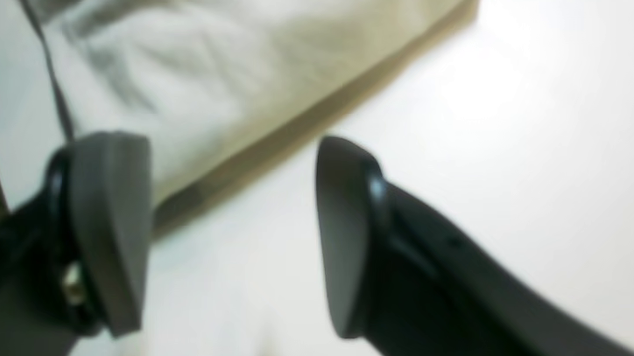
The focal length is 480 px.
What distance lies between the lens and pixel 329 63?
0.20 m

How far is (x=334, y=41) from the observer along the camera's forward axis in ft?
0.64

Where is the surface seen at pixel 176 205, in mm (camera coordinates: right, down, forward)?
(-56, 11, 186)

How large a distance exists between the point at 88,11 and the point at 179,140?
0.09 meters

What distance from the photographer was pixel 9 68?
219 millimetres

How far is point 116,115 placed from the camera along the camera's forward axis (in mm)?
197

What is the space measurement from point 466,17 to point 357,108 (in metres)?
0.05

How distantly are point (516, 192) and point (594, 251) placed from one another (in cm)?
2.8

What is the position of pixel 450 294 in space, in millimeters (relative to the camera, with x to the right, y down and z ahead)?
(18, 17, 71)

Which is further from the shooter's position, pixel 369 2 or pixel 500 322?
pixel 369 2

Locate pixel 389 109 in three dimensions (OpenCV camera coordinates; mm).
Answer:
(25, -25, 187)

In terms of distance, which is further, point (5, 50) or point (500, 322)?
point (5, 50)

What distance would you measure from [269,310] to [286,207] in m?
0.04

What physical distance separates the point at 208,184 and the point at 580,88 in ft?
0.44

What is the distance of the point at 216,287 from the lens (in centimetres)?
17.4

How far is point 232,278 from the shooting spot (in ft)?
0.57

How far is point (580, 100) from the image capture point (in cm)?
18.0

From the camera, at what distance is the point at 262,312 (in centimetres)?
17.0

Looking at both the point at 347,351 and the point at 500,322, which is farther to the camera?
the point at 347,351

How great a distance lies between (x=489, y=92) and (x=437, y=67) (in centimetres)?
2.0

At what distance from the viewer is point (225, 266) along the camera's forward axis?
17.7 cm
